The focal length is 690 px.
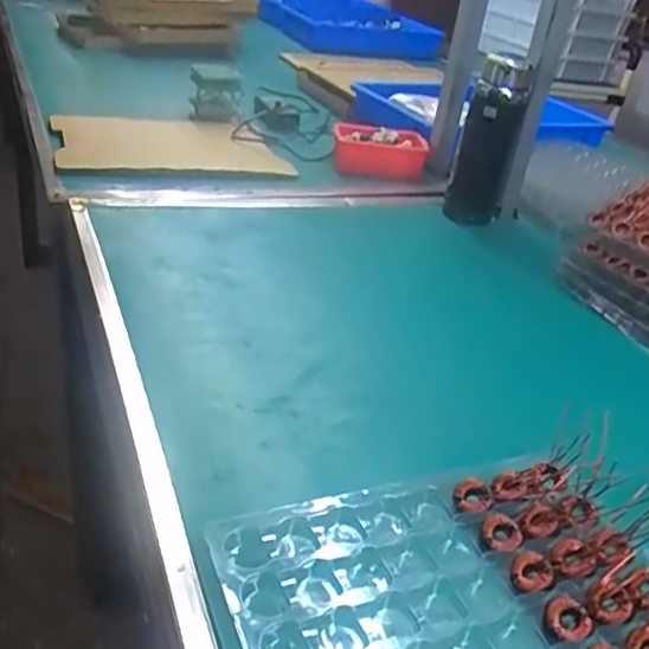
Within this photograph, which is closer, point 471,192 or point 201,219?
point 201,219

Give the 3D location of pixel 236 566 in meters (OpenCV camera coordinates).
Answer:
(-0.053, 0.145, 0.413)

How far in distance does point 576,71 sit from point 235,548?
7.857 ft

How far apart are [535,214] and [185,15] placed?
131.2cm

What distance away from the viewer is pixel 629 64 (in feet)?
7.784

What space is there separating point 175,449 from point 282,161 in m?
0.745

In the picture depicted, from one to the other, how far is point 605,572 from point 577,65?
2321 millimetres

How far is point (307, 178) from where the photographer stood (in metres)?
1.112

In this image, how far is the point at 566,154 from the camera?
3.965 feet

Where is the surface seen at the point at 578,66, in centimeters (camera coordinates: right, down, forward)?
(87.9, -89.2, 238.8)

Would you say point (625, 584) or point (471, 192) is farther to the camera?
point (471, 192)

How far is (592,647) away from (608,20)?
2.450 m

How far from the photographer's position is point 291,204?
1003 millimetres

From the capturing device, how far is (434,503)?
1.602 feet

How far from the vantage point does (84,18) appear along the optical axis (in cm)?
229.0

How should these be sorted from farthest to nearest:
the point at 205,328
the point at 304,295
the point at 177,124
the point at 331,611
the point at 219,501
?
the point at 177,124
the point at 304,295
the point at 205,328
the point at 219,501
the point at 331,611

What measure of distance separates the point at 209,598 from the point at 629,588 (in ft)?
0.858

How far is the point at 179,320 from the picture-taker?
2.167 feet

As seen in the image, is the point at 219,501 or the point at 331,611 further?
the point at 219,501

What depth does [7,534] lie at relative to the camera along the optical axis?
4.072ft

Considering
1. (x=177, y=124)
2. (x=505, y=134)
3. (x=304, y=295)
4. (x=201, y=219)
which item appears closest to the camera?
(x=304, y=295)

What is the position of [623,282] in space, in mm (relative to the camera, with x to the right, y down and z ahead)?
(348, -49, 803)

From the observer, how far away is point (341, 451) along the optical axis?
0.541m
